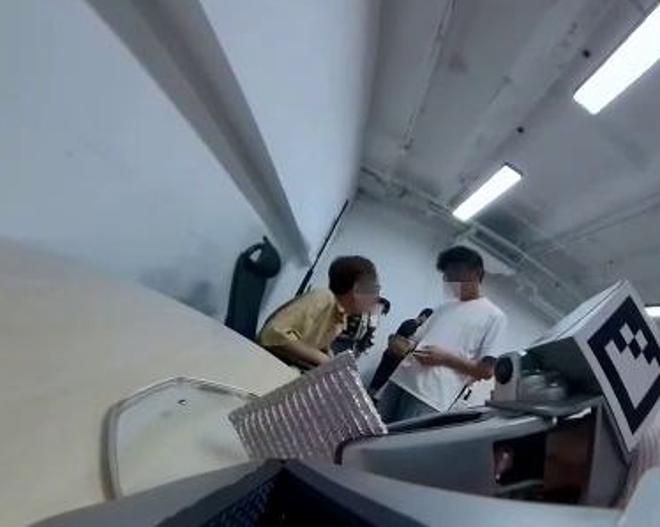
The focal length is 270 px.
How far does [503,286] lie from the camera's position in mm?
4330

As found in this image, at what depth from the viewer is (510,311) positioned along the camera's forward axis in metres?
4.225

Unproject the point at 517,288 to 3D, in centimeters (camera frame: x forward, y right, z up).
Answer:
(430.5, 330.9, -30.5)

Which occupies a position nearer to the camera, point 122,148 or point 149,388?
point 149,388

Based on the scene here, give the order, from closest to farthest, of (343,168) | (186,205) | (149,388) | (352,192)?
(149,388), (186,205), (343,168), (352,192)

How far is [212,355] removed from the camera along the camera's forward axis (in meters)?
0.479

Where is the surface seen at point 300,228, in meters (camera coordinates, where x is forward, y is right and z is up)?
(2.422, -0.258, 0.324)

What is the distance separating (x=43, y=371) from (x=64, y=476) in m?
0.137

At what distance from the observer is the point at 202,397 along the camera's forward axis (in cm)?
29.6

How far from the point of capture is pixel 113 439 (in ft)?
0.468

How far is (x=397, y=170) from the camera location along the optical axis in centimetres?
384.9

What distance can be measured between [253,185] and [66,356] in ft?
5.093

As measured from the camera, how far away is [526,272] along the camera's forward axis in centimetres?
393.6

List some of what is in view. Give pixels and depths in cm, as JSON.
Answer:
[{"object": "lid", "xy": [157, 408], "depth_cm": 22.0}]

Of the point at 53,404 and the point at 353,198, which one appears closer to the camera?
the point at 53,404

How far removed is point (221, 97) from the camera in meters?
0.923

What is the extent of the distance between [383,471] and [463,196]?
13.807ft

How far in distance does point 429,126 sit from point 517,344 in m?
3.742
